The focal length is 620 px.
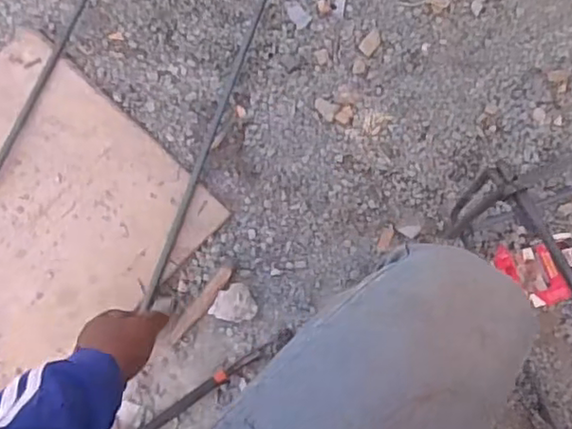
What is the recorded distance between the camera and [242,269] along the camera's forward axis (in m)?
0.82

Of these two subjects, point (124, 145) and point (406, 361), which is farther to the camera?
point (124, 145)

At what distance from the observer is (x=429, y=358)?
0.43m

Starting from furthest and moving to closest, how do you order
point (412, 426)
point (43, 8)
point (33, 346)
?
point (43, 8) > point (33, 346) > point (412, 426)

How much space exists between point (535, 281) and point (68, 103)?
678mm

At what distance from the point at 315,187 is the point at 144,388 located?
335mm

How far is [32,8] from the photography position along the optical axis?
953 mm

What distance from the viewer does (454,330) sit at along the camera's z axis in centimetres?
42.9

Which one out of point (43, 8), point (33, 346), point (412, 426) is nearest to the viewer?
point (412, 426)

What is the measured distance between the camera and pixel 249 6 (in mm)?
921

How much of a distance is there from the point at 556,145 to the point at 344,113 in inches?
11.71

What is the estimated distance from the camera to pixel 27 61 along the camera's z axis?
0.91m

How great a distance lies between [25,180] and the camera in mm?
869

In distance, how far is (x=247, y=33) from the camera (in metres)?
0.91

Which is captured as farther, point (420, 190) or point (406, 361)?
point (420, 190)

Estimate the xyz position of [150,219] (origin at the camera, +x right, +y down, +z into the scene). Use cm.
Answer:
(-17.6, 0.6, 84.1)

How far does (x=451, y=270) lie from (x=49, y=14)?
2.474 ft

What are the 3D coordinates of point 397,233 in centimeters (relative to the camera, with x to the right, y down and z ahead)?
(15.0, 2.5, 82.2)

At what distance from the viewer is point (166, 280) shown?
82.0 centimetres

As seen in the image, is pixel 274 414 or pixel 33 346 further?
pixel 33 346

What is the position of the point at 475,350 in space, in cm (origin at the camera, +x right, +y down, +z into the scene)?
(13.4, 9.6, 42.8)

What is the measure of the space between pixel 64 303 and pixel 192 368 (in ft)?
0.59

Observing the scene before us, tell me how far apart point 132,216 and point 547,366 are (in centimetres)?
57.3
